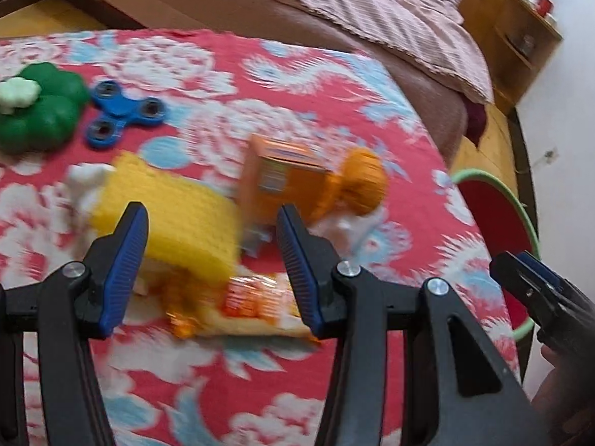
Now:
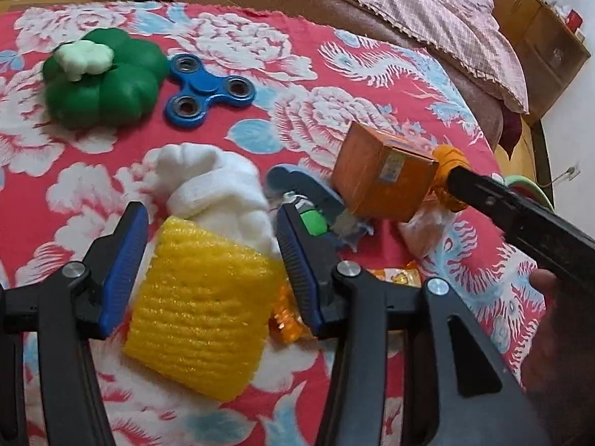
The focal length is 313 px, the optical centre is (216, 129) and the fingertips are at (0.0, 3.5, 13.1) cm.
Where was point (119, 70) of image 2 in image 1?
[44, 101]
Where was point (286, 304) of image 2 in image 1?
[182, 303]
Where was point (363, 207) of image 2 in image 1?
[254, 215]
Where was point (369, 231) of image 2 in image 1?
[265, 238]
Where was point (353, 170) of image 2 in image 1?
[247, 181]
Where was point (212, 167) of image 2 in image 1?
[102, 184]
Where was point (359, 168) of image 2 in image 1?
[249, 179]
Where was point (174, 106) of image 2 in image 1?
[91, 130]
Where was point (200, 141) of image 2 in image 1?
[108, 160]
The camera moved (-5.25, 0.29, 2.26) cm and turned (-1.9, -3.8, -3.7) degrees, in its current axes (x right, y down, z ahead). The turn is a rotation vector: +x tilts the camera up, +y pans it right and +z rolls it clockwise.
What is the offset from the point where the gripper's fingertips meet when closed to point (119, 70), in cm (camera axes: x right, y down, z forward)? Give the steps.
Same point in image 1: (44, 101)
Lens distortion: too large to triangulate
Depth: about 19.8 cm
Right of the camera: about -6.5 cm
Down from the camera: about -4.0 cm
From the fingertips = (right, down, depth) - fingertips = (-6.5, -4.0, 19.8) - (0.0, 3.5, 13.1) = (-6.5, -7.5, 6.7) cm
Would the fingertips close on that exact spot? no
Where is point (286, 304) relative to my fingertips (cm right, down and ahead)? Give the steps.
Same point in image 1: (182, 303)
Lens distortion: too large to triangulate
Depth: about 13.8 cm
Right of the camera: about 3.5 cm
Down from the camera: about 8.8 cm
From the fingertips = (right, down, depth) - fingertips = (3.5, 8.8, 13.8) - (0.0, 3.5, 13.1) = (3.5, 5.3, 0.7) cm
Would the fingertips close on that exact spot? no
